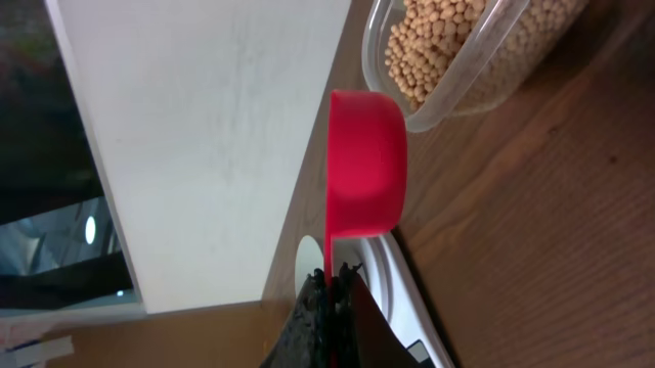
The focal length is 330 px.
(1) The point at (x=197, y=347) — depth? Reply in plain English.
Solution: About 100.4 cm from the camera.
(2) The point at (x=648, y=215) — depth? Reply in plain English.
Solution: About 15.5 cm from the camera.
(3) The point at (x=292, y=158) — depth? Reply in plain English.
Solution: About 66.2 cm from the camera.
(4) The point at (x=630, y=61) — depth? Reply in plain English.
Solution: About 16.1 cm from the camera.
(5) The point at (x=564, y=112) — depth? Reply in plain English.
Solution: About 19.0 cm from the camera.
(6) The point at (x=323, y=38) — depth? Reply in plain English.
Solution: About 48.9 cm from the camera.
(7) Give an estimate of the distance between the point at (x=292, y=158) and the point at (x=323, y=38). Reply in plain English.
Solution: About 24.8 cm, straight-line.
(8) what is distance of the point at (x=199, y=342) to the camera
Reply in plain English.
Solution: Around 101.1 cm.
